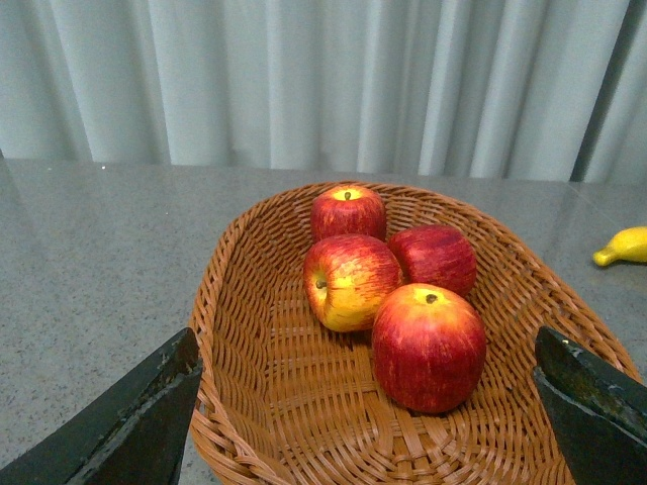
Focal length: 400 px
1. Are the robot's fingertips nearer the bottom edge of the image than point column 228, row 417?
No.
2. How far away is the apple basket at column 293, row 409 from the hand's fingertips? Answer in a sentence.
From the fingertips, the distance to the apple basket comes to 162 millimetres.
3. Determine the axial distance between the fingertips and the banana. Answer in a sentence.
Counting only the direction the gripper points, the banana is ahead of the jaw tips by 280 millimetres.
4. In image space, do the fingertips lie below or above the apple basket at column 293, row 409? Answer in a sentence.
The fingertips appear above the apple basket at column 293, row 409 in the picture.
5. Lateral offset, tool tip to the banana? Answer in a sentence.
Relative to the jaws, the side-to-side position of the banana is 307 millimetres to the right.
